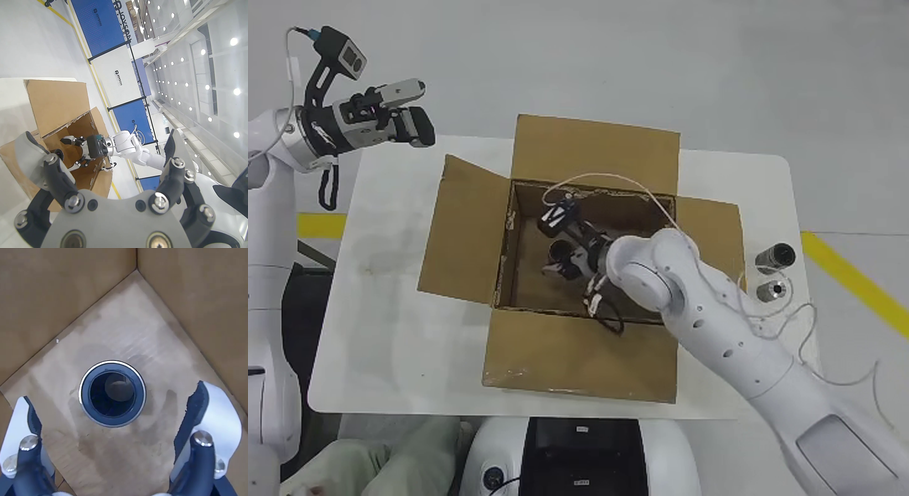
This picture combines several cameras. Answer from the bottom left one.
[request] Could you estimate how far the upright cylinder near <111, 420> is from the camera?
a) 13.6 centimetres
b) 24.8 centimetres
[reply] a
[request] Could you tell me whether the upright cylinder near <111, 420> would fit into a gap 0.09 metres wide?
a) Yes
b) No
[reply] a
